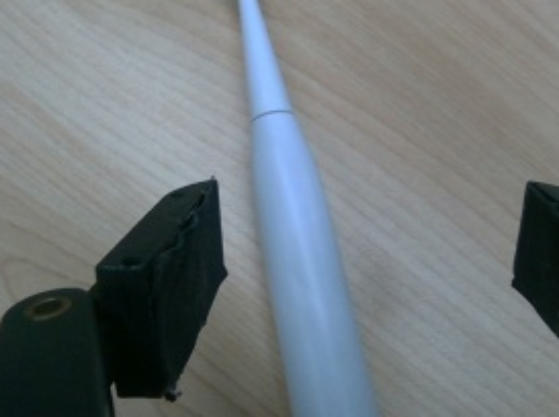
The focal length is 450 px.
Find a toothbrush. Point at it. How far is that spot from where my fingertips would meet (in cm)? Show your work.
Where the fingertips would meet: at (365, 213), depth: about 11.2 cm
Toothbrush: at (318, 332), depth: about 13.3 cm
Forward = object depth - fingertip depth = 13.3 - 11.2 = 2.1 cm
Right of the fingertips: about -1.2 cm
Down from the fingertips: about 3.7 cm
Total distance = sqrt(forward^2 + right^2 + down^2) = sqrt(2.1^2 + (-1.2)^2 + 3.7^2) = 4.4 cm
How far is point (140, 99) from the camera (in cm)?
16.6
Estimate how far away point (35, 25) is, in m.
0.168
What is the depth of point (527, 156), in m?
0.181
